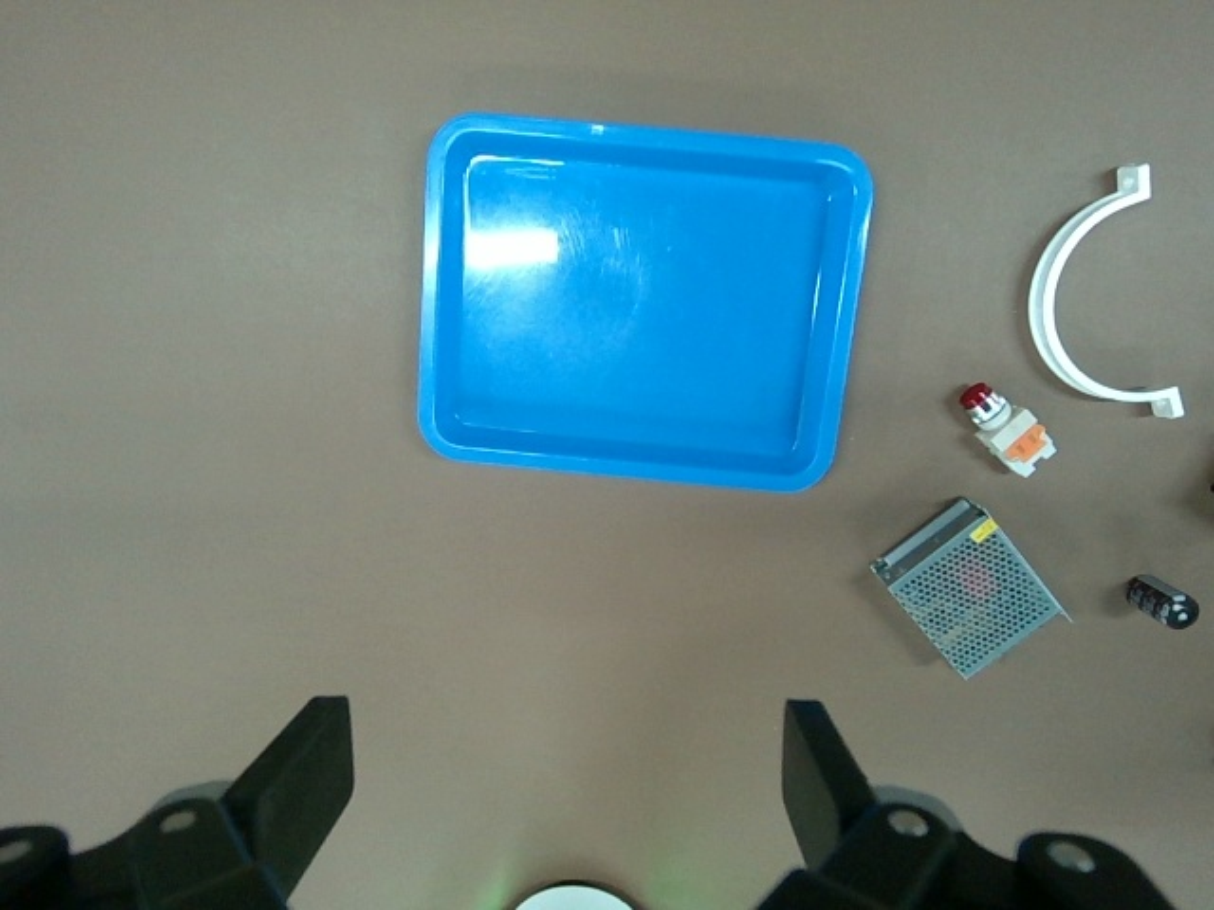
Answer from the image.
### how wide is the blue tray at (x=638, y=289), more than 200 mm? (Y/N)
Y

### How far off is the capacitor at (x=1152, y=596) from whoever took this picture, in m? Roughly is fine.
It's about 0.60 m away.

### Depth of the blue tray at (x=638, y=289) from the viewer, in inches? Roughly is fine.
The blue tray at (x=638, y=289) sits about 23 in away.

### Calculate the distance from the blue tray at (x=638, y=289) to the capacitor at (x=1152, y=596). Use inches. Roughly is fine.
I'd say 19 in.

